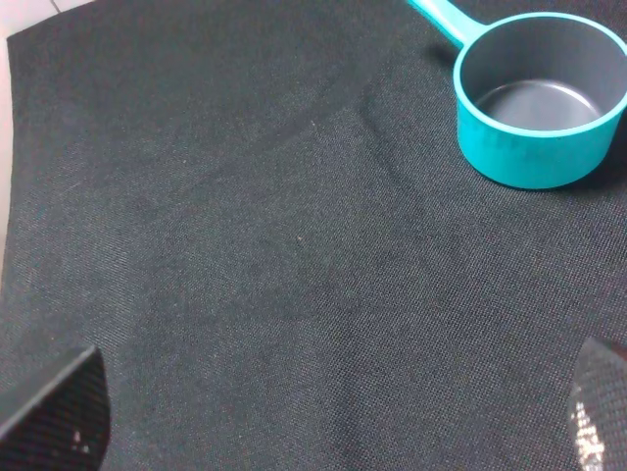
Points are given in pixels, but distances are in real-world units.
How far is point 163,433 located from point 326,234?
0.538 ft

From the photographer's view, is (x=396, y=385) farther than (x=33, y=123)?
No

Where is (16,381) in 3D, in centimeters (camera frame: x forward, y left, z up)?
(39.0, 19.2, -9.7)

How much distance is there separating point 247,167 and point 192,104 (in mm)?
88

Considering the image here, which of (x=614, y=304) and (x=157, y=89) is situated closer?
(x=614, y=304)

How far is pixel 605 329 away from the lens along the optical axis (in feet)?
1.13

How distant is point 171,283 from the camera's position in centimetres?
41.6

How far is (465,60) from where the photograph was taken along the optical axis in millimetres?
375

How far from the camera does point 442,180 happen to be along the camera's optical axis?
0.42m

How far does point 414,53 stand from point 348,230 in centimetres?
16.8

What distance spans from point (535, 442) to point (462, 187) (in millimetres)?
171

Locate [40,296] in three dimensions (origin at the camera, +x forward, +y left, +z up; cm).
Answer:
(42.6, 19.3, -4.6)

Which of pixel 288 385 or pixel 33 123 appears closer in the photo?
pixel 288 385

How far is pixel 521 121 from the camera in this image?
0.41m

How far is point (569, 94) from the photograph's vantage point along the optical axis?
0.41 m

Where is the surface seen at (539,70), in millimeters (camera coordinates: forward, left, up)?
(416, -157, 111)

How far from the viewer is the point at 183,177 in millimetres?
461

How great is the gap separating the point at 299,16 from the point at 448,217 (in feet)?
0.79

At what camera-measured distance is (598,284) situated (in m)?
0.36

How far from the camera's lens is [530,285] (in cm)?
37.1

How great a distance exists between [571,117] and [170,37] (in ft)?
1.14
